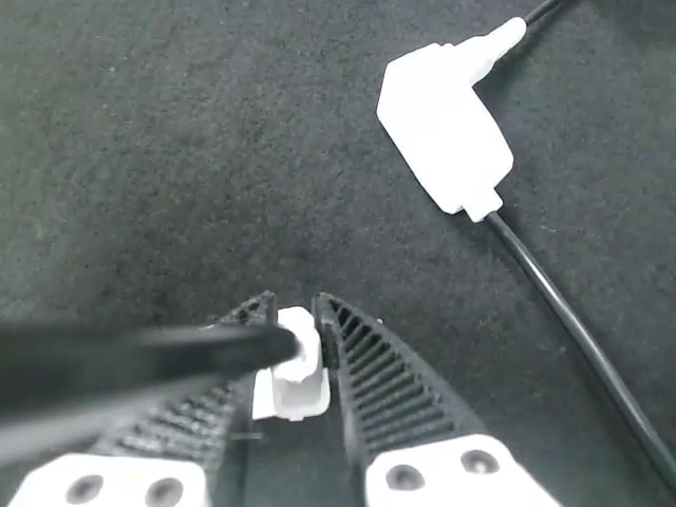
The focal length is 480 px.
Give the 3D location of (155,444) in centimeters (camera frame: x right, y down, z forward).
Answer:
(-2.9, 3.3, 8.0)

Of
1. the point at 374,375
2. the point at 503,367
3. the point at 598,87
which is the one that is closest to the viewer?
the point at 374,375

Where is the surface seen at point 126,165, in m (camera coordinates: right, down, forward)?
(-0.080, -0.031, 0.187)

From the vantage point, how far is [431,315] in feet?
0.508

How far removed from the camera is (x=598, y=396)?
14.2 cm

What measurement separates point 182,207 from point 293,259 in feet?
0.156

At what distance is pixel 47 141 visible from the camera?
19.5cm

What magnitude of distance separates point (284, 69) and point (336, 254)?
79 mm

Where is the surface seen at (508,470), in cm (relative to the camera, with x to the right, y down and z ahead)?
(2.7, 3.4, 7.4)

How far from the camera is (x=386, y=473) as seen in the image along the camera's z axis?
0.243 ft

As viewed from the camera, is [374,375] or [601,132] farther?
[601,132]

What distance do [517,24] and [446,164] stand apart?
6.1 cm

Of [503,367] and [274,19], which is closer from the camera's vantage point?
[503,367]

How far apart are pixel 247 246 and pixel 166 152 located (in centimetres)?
5.2

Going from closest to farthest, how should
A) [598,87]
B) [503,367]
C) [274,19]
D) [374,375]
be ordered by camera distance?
[374,375] → [503,367] → [598,87] → [274,19]

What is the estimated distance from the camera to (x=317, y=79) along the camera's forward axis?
18.6cm

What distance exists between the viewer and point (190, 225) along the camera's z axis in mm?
176

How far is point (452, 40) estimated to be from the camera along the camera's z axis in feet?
0.599

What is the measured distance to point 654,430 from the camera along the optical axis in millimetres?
138

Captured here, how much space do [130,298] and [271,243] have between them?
54mm

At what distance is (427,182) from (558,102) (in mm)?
56

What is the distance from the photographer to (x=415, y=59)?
150 mm
